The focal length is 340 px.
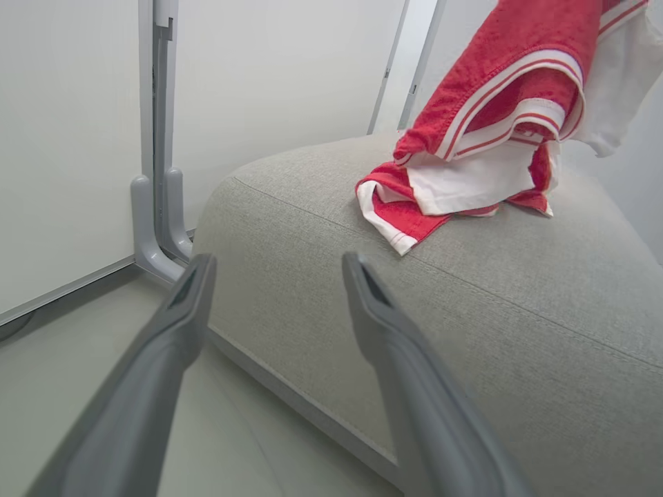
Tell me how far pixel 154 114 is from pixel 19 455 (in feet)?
1.803

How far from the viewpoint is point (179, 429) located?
45.1 cm

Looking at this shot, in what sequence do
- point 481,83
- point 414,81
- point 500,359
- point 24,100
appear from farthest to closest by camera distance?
1. point 414,81
2. point 24,100
3. point 481,83
4. point 500,359

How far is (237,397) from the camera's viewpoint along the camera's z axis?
0.518m

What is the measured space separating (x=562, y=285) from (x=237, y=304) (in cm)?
33.9

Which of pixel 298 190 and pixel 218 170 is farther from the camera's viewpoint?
pixel 218 170

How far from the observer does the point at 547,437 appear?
287mm

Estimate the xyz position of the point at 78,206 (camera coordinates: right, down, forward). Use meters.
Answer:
(-0.400, -0.066, 0.484)

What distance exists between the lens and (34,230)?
434 millimetres

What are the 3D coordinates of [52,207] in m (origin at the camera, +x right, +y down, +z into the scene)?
(-0.414, -0.061, 0.447)

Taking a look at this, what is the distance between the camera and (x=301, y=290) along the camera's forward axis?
14.40 inches

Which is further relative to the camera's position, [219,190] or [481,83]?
[219,190]

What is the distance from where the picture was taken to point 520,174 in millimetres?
365

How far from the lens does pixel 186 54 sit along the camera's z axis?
1.821ft

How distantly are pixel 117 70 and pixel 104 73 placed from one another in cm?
2.2

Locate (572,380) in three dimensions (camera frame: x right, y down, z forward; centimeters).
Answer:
(18.4, 10.1, 27.7)

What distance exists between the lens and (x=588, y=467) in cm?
28.0

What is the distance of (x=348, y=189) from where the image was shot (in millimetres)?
394

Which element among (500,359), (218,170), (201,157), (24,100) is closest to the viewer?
(500,359)

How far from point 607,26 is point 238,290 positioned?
0.451m

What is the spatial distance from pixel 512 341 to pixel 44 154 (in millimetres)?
589

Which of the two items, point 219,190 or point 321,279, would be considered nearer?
point 321,279

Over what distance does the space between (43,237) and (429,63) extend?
135.6 cm
